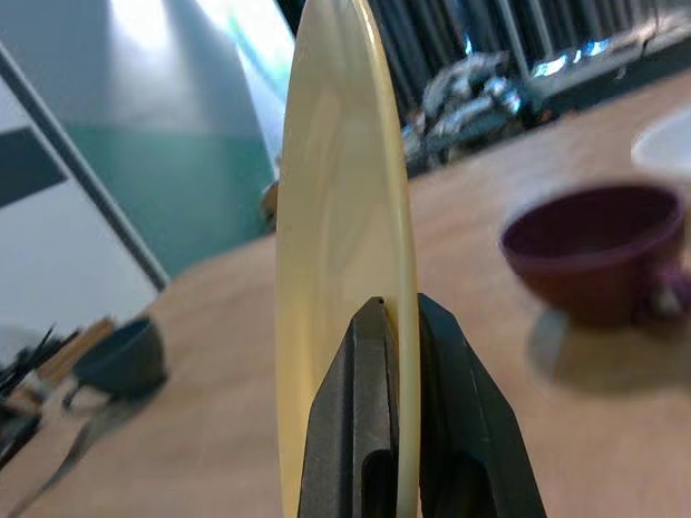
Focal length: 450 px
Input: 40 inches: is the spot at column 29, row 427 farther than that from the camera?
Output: Nope.
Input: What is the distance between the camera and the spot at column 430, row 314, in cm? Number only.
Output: 8.6
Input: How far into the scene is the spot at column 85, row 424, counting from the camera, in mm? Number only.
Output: 476
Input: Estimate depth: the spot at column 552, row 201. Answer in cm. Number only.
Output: 27.4
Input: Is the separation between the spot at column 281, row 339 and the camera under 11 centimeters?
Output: Nope.
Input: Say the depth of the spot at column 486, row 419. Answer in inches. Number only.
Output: 2.6
